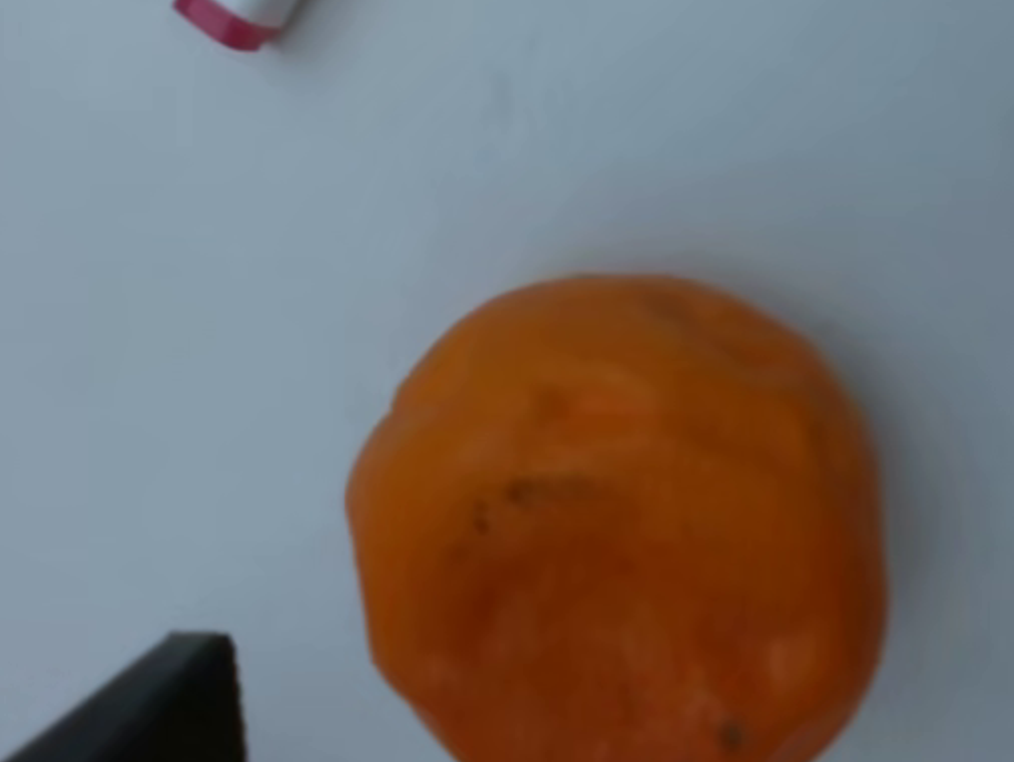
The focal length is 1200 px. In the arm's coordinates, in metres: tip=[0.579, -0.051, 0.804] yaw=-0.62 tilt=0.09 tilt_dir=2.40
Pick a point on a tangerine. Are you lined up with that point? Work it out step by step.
Tangerine: pixel (622, 546)
Where the gripper would land: (658, 563)
Gap right in the image ≈ -0.005 m
Gap up in the image ≈ 0.002 m
Image right, in the arm's axes = (cos(yaw), sin(yaw)) = (cos(-0.62), sin(-0.62)) = (0.814, -0.581)
Image up, in the arm's axes = (-sin(yaw), cos(yaw)) = (0.581, 0.814)
Move = gap right × image right + gap up × image up = -0.005 × (0.814, -0.581) + 0.002 × (0.581, 0.814) = (-0.003, 0.005) m
Target = tip + move = (0.579, -0.051) + (-0.003, 0.005) = (0.576, -0.046) m
Distance to move = √((-0.003)² + 0.005²) = 0.006 m
Lined up (within 0.02 m)? 0.006 < 0.02, so yes
